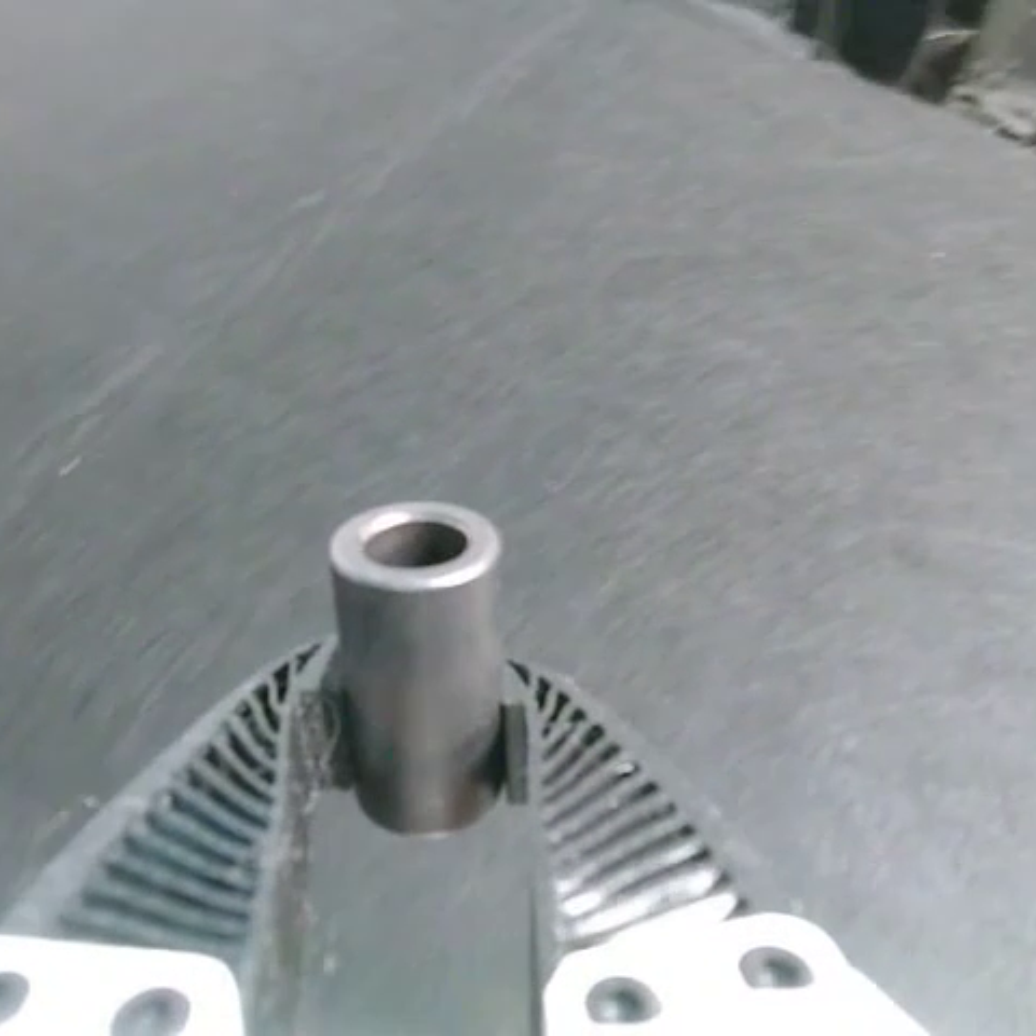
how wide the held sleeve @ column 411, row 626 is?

2.0 cm

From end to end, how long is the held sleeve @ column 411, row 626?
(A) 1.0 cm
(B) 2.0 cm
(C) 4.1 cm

(C)

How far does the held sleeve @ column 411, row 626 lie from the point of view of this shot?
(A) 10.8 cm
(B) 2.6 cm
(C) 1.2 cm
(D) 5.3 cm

(A)

